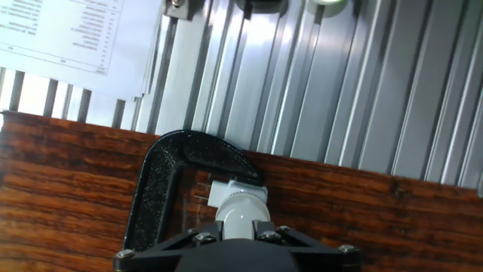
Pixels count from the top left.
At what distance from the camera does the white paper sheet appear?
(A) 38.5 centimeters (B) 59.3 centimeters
(A) 38.5 centimeters
